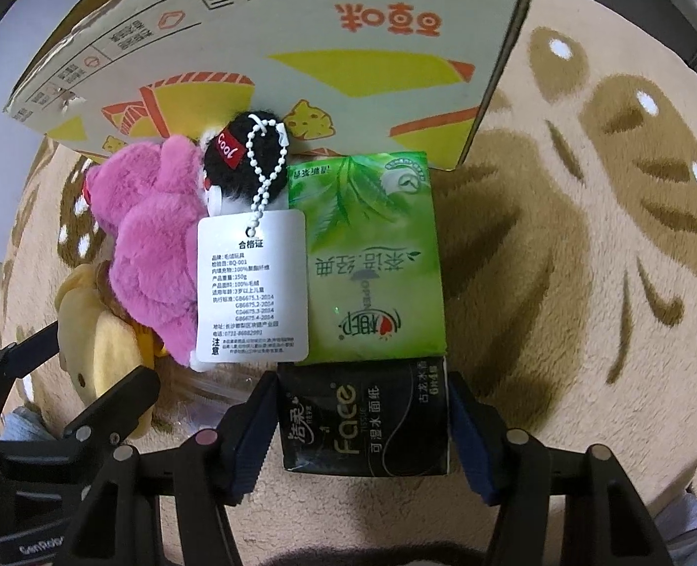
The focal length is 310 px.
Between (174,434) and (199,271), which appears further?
(174,434)

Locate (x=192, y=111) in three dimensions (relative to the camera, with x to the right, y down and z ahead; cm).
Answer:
(-6.6, -7.2, 10.1)

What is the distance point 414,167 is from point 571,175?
0.293ft

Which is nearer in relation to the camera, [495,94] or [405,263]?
[405,263]

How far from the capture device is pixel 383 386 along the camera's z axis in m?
0.10

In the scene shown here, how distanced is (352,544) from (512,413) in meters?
0.10

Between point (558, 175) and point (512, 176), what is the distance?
2.7 cm

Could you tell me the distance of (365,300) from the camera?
0.10 metres

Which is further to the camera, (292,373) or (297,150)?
(297,150)

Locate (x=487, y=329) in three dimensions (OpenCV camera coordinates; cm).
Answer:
(5.8, 1.9, 11.7)

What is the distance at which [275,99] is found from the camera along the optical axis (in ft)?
0.30

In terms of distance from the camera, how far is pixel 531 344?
0.11 m

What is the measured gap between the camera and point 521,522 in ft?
0.14

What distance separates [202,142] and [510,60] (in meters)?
0.18

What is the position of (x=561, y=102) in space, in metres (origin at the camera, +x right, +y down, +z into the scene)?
(0.120, -0.107, 0.120)

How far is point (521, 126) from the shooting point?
123 millimetres

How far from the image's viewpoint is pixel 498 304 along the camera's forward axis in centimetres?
11.7

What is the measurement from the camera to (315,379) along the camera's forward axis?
0.339 feet

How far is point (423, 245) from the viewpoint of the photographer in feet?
0.33

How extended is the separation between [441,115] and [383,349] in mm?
81

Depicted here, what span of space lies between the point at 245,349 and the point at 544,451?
9.5cm
